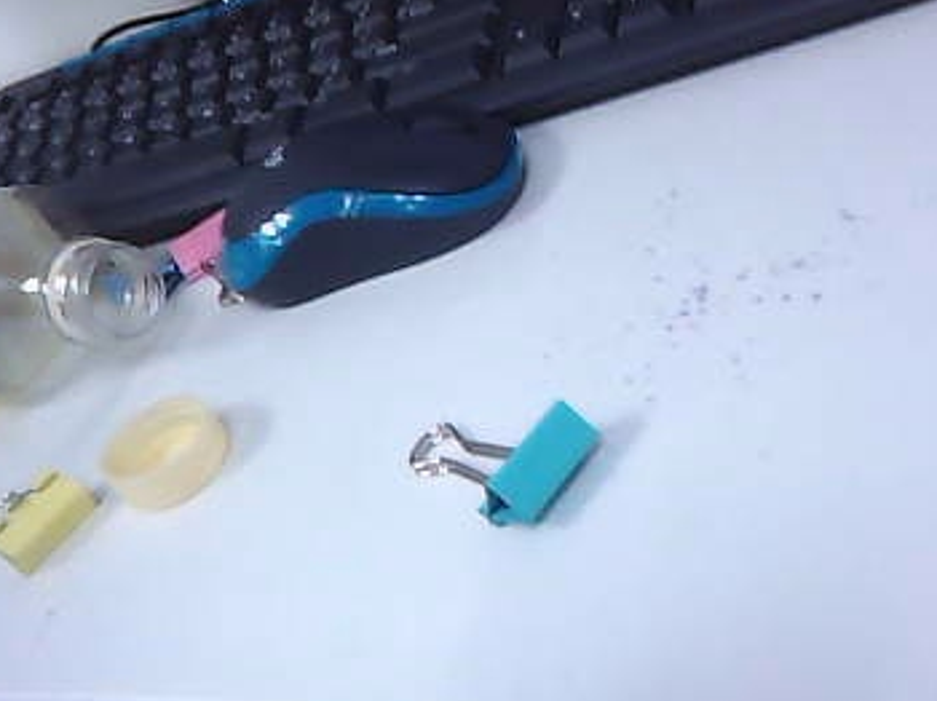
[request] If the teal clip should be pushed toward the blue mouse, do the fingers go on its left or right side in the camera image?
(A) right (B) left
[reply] A
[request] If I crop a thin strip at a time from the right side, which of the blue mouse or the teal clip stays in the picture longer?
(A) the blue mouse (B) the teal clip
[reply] A
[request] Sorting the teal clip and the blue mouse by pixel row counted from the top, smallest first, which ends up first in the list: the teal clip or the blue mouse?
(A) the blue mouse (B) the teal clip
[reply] A
